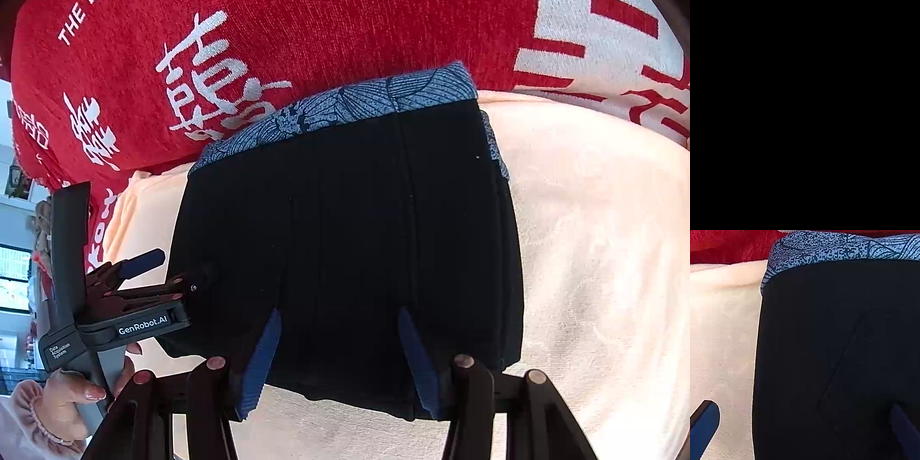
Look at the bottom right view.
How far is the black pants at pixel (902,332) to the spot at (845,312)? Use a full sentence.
The black pants at pixel (902,332) and the spot at (845,312) are 4.4cm apart.

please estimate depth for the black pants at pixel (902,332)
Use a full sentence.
The black pants at pixel (902,332) appear at a camera distance of 13.7cm.

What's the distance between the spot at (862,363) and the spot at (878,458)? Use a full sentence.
The real-world distance between the spot at (862,363) and the spot at (878,458) is approximately 6.7cm.

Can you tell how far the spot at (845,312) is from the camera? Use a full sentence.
The scene depth at the spot at (845,312) is 14.4cm.

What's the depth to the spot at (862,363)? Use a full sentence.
The z-distance from the camera to the spot at (862,363) is 13.5cm.

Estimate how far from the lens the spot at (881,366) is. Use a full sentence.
From the viewpoint of this photo, the spot at (881,366) is 13.3cm away.

